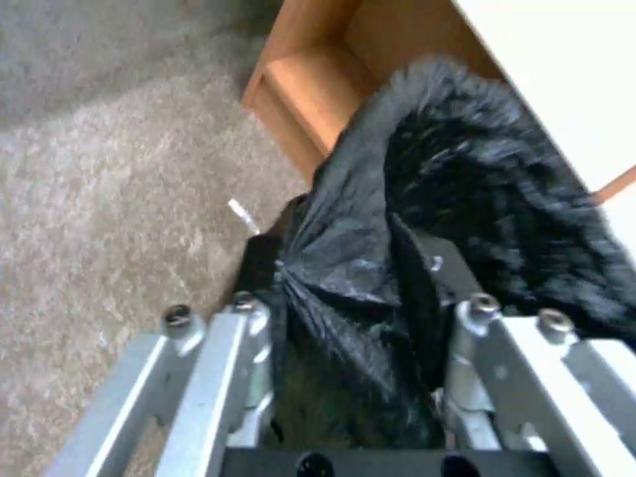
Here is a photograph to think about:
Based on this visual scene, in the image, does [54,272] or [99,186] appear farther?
[99,186]

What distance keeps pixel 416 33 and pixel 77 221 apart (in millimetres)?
613

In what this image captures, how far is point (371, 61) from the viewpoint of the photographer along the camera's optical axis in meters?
0.696

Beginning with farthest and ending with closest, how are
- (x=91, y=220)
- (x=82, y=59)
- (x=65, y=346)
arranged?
(x=82, y=59) → (x=91, y=220) → (x=65, y=346)

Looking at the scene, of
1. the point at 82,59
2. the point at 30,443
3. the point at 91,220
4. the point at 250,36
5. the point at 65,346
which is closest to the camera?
the point at 30,443

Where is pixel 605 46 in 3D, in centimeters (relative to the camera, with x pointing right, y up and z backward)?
(26.7, 13.4, -29.7)

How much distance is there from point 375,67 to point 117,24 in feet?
1.583

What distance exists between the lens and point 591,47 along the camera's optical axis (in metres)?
0.302

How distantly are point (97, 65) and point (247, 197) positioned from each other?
0.691ft

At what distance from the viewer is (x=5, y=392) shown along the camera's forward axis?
0.755 ft

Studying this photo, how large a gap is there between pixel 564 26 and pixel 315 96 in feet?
1.043

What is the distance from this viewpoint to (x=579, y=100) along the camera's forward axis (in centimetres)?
32.1

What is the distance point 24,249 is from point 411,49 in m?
0.654

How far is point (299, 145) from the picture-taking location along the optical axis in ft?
1.649

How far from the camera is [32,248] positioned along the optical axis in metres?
0.273

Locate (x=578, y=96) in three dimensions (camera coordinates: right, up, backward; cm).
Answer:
(26.1, 10.7, -31.9)

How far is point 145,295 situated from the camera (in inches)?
12.27

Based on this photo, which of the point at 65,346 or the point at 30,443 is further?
the point at 65,346

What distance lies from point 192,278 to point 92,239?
0.096m

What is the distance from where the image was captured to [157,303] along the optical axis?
316 millimetres

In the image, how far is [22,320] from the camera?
0.251 meters

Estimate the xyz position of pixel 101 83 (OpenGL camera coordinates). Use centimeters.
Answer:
(-25.5, 13.7, -37.7)

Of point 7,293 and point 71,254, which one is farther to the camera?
point 71,254
